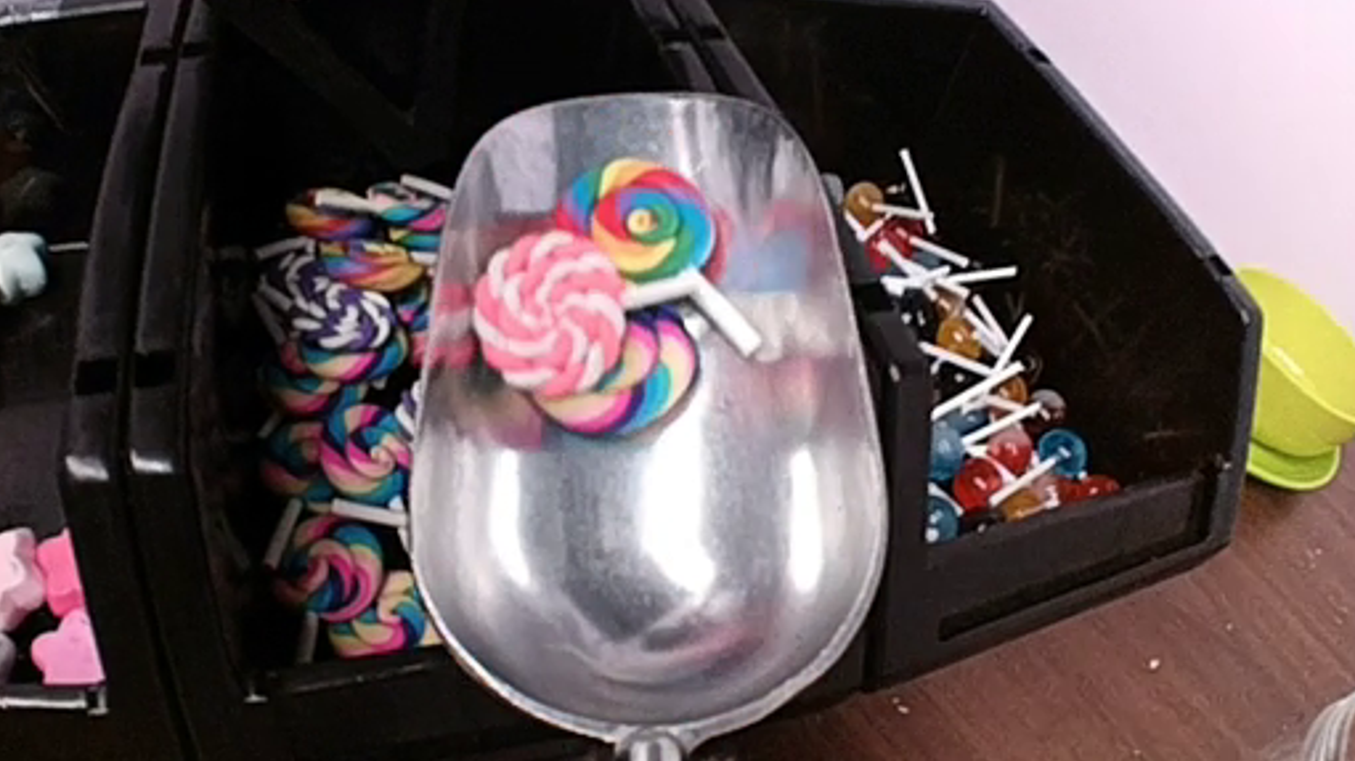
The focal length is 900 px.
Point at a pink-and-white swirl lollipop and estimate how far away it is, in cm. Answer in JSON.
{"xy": [552, 292], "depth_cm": 12.2}
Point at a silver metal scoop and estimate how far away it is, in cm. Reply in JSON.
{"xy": [645, 589], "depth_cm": 10.4}
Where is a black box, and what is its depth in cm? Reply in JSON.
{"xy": [1146, 332], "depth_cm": 21.9}
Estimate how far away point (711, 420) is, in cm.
11.6
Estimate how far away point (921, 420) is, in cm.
15.2
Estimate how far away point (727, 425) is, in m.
0.115
